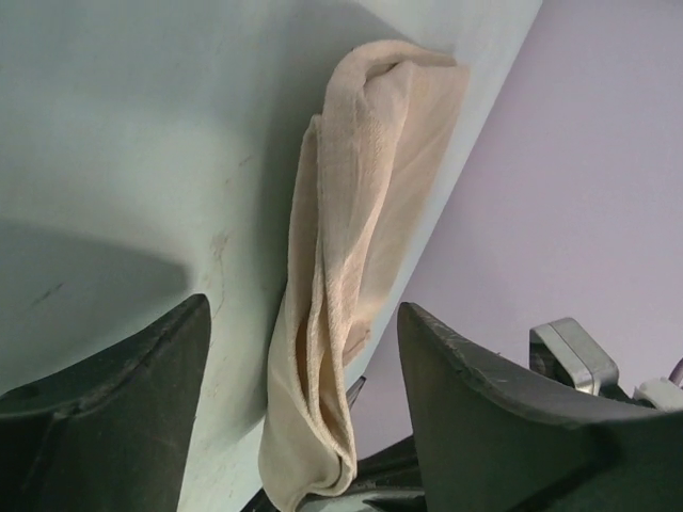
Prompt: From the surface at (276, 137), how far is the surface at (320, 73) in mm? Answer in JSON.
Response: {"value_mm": 30}

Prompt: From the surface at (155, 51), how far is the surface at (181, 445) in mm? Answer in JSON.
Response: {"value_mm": 94}

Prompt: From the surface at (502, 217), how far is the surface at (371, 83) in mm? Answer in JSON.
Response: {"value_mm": 614}

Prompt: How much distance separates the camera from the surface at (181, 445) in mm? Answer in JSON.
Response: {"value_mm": 114}

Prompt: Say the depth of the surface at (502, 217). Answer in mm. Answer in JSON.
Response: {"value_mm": 733}

